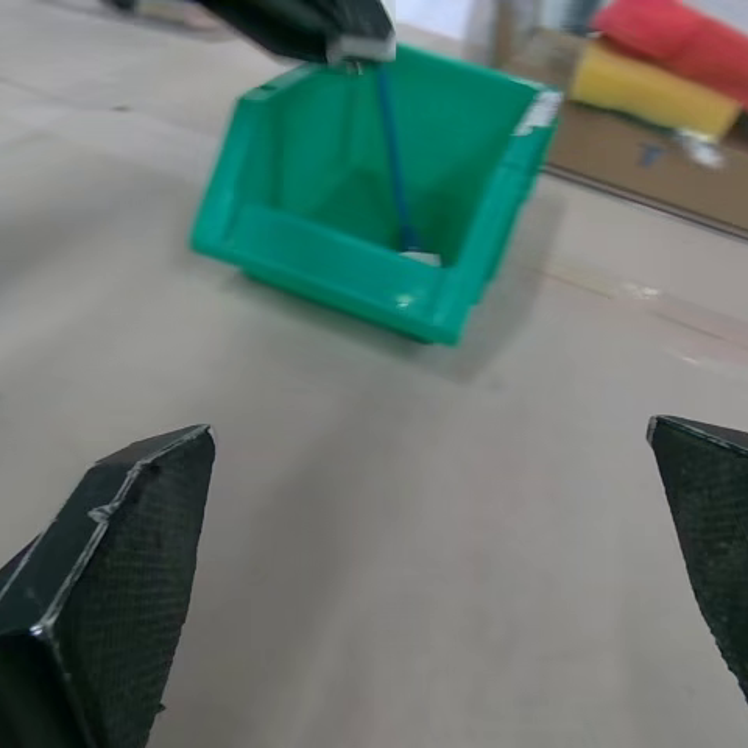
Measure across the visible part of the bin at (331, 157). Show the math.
True span ~ 11.9 cm
Edge pixels: (231, 120), (515, 225)
Span in the image = sqrt((515 - 231)**2 + (225 - 120)**2) = 303 px
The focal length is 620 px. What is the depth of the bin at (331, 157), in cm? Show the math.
Distance = focal length * true span / span in the image = 620 * 11.9 / 303 = 24.3 cm
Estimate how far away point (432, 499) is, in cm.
20.5
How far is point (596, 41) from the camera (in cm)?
39.6
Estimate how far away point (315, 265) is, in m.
0.252
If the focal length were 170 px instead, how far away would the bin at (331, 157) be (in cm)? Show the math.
Distance = focal length * true span / span in the image = 170 * 11.9 / 303 = 6.7 cm
